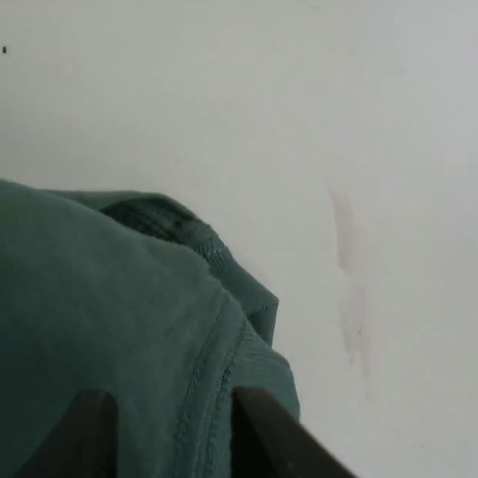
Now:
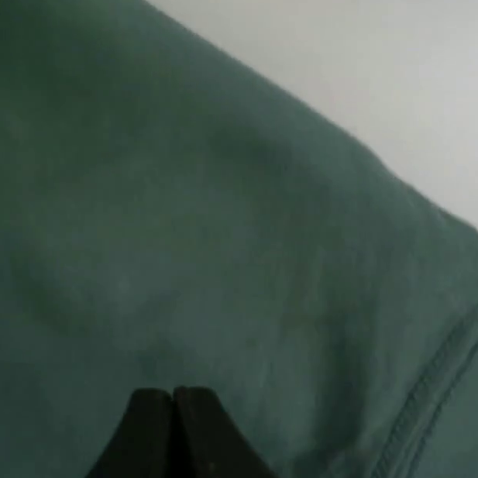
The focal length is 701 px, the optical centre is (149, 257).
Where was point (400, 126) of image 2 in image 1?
[120, 163]
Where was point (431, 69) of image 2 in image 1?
[133, 105]
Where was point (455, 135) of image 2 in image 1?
[176, 158]
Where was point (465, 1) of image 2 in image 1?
[143, 36]
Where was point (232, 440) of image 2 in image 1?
on the gripper
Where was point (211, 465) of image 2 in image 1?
on the gripper
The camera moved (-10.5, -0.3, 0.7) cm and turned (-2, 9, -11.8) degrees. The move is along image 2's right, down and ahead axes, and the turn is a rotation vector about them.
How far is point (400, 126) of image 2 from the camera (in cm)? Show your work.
Match in image 1: (120, 163)
Lens distortion: small
Corrected for the turn = (120, 163) rotated by (2, -9, 11.8) degrees = (31, 121)
Shift in x = 31 − 400 = -369 px
Pixels from centre = 31 − 149 = -118 px
Depth = (focal length × move right − pixels from centre × move ahead) ÷ shift = (701 × (-10.5) − (-118) × 0.7) ÷ (-369) = (-7360.5 − (-82.6)) ÷ (-369) = -7277.9 ÷ (-369) = 19.7 cm
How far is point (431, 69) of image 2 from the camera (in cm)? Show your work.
Match in image 1: (133, 105)
Lens distortion: small
Corrected for the turn = (133, 105) rotated by (2, -9, 11.8) degrees = (57, 66)
Shift in x = 57 − 431 = -374 px
Pixels from centre = 57 − 149 = -92 px
Depth = (focal length × move right − pixels from centre × move ahead) ÷ shift = (701 × (-10.5) − (-92) × 0.7) ÷ (-374) = (-7360.5 − (-64.4)) ÷ (-374) = -7296.1 ÷ (-374) = 19.5 cm
